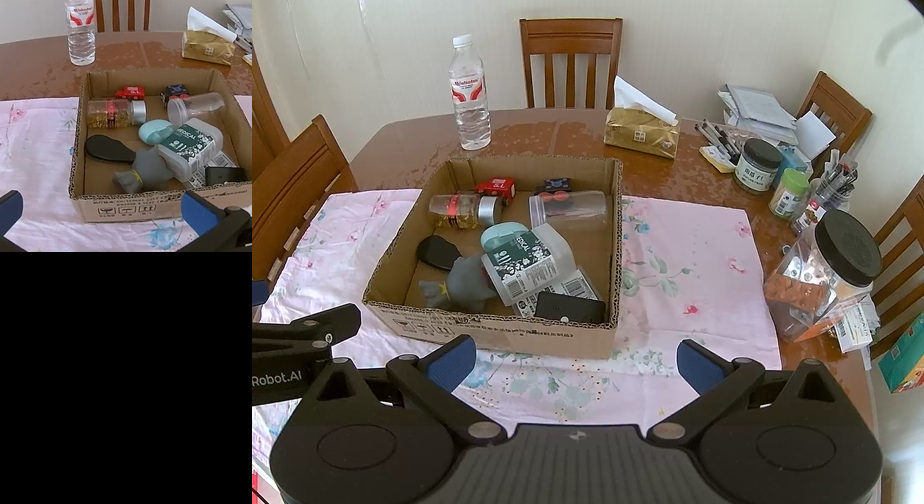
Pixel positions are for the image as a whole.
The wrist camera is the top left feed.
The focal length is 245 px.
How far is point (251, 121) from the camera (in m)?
0.415
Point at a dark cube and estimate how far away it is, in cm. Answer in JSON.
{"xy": [174, 91], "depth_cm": 41.7}
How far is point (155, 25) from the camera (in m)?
1.287
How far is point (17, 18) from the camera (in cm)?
121.6
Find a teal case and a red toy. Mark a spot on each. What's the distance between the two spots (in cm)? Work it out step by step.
Teal case: pixel (155, 130), depth ≈ 35.7 cm
Red toy: pixel (130, 92), depth ≈ 41.9 cm
Offset across the image ≈ 7.3 cm
Depth offset = 41.9 - 35.7 = 6.2 cm
Straight-line distance = √(offset across the image² + depth offset²) = √(7.3² + 6.2²) = 9.6 cm
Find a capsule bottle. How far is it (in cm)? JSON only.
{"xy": [114, 113], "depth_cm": 37.0}
